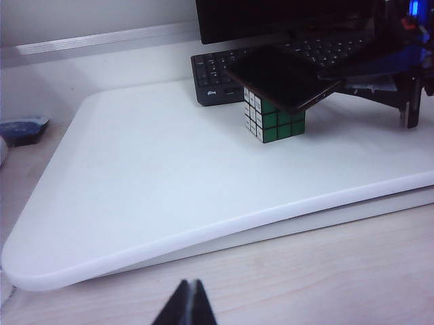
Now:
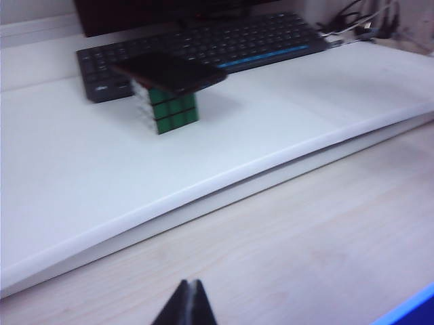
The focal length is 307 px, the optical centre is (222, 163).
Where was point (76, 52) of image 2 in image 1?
[191, 57]
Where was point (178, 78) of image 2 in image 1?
[295, 90]
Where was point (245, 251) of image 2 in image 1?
[347, 279]
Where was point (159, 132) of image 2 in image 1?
[263, 141]
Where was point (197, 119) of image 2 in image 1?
[303, 132]
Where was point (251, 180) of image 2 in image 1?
[360, 204]
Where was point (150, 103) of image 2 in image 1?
[260, 113]
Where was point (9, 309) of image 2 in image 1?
[120, 285]
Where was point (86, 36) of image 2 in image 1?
[202, 42]
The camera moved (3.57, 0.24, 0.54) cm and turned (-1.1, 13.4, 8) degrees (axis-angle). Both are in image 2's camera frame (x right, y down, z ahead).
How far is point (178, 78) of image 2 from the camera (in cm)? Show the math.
In image 1: (295, 90)
Lens distortion: small
Without the rotation = (295, 90) rotated by (1.1, -13.4, -8) degrees = (211, 81)
Shift in x = 211 - 178 = 33 px
Pixels from centre = 211 - 222 = -11 px
Depth = (focal length * move right - pixels from centre * move ahead) / shift = (307 * 3.57 - (-11) * 0.54) / 33 = (1095.99 - (-5.94)) / 33 = 1101.93 / 33 = 33.4 cm
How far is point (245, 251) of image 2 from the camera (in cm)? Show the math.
In image 1: (347, 279)
Lens distortion: small
Without the rotation = (347, 279) rotated by (1.1, -13.4, -8) degrees = (282, 252)
Shift in x = 282 - 245 = 37 px
Pixels from centre = 282 - 222 = 60 px
Depth = (focal length * move right - pixels from centre * move ahead) / shift = (307 * 3.57 - 60 * 0.54) / 37 = (1095.99 - 32.4) / 37 = 1063.59 / 37 = 28.7 cm
